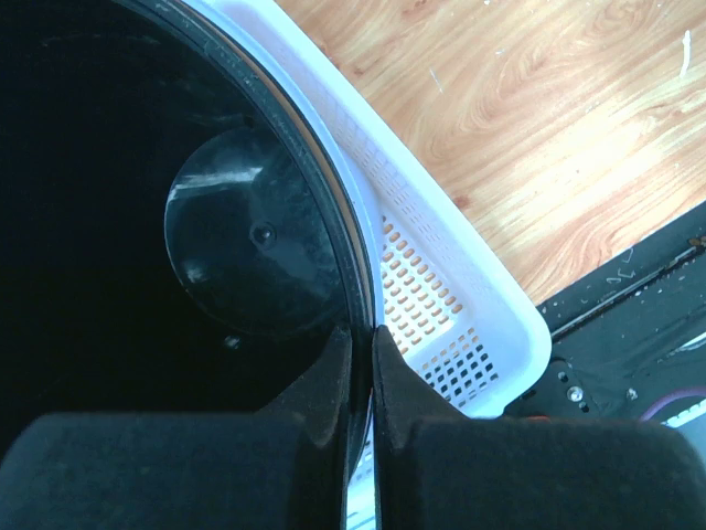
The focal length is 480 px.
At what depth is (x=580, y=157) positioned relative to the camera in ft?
1.290

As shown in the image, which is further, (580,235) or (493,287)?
(580,235)

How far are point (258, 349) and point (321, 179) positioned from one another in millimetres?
135

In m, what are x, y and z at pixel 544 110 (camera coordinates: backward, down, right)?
(-0.391, -0.128, 0.159)

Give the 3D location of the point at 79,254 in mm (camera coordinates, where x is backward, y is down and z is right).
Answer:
(-219, -5, -125)

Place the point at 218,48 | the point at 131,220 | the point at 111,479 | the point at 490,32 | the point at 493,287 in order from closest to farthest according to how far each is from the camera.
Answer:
the point at 111,479 < the point at 218,48 < the point at 131,220 < the point at 493,287 < the point at 490,32

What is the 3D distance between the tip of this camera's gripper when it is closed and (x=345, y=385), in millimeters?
57

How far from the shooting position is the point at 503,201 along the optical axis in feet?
1.343

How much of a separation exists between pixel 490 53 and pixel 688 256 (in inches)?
9.58

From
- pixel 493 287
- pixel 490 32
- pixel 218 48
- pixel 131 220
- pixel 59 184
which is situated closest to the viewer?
pixel 218 48

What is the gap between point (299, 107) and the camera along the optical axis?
12.5 cm

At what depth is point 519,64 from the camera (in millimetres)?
387

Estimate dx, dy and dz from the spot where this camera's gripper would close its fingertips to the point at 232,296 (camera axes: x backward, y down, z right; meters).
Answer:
(-0.089, -0.004, -0.063)

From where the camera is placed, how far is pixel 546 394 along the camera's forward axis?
43.0cm

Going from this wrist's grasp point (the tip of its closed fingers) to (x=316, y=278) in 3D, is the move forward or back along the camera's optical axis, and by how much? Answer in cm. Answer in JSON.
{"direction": "forward", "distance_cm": 7.5}

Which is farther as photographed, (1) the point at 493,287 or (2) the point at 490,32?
(2) the point at 490,32

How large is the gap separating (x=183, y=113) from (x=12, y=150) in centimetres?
6.5

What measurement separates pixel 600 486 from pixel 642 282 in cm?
45.2

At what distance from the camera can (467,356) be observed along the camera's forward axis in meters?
0.391

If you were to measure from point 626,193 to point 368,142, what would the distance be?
23.1 centimetres

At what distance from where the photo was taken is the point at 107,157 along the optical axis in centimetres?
20.7

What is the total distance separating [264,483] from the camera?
32 mm

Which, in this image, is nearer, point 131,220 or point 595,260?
point 131,220

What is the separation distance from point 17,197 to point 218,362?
0.358ft

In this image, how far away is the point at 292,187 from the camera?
0.220 m

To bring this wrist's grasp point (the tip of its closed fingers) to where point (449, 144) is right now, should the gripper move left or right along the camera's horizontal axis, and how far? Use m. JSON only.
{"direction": "right", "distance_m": 0.080}

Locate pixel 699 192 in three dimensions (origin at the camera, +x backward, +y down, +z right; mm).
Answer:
(-384, -60, 288)
